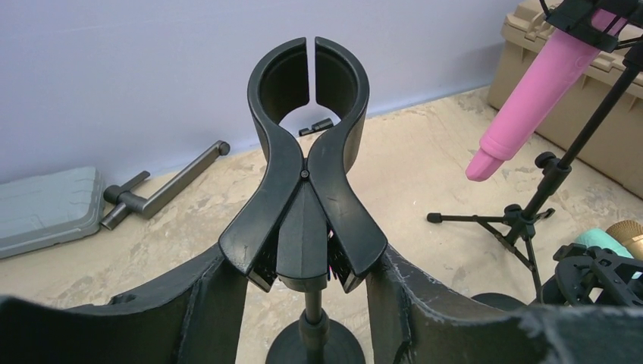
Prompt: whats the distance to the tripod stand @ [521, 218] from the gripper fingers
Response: Around 37.2 centimetres, I'd say.

